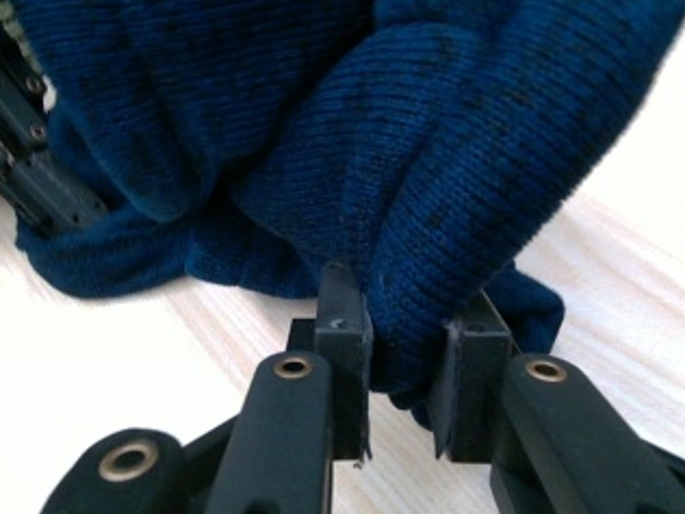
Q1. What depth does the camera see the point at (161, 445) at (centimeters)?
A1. About 5.7 cm.

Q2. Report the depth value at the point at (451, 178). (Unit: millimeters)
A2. The point at (451, 178) sits about 66 mm away.

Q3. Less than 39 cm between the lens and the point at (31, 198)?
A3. yes

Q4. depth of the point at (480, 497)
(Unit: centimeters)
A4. Close to 13.3 cm.

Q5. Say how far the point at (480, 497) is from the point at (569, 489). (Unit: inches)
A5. Estimated: 3.8 in.

